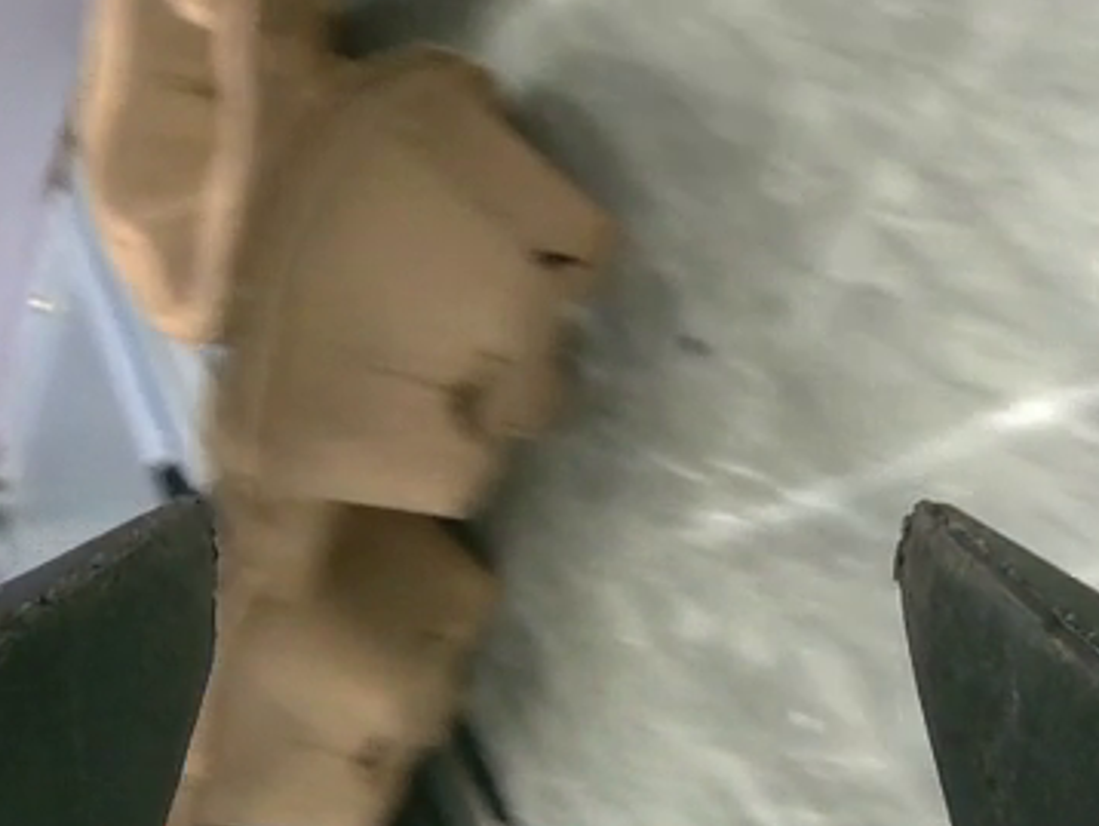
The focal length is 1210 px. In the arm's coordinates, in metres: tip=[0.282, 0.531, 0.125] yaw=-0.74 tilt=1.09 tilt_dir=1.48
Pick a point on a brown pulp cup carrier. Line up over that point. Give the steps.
Brown pulp cup carrier: at (339, 219)
Spot straight below the gripper: (1011, 446)
Offset right in the picture ≈ -0.104 m
Offset up in the picture ≈ 0.042 m
Picture right, in the arm's axes = (cos(yaw), sin(yaw)) = (cos(-0.74), sin(-0.74)) = (0.738, -0.674)
Picture up, in the arm's axes = (-sin(yaw), cos(yaw)) = (0.674, 0.738)
Move = offset right × picture right + offset up × picture up = -0.104 × (0.738, -0.674) + 0.042 × (0.674, 0.738) = (-0.048, 0.101) m
Goal = tip + move = (0.282, 0.531) + (-0.048, 0.101) = (0.234, 0.632) m
Distance to move = √((-0.048)² + 0.101²) = 0.112 m
Lined up before the move (within 0.02 m)? 0.112 ≥ 0.02, so no
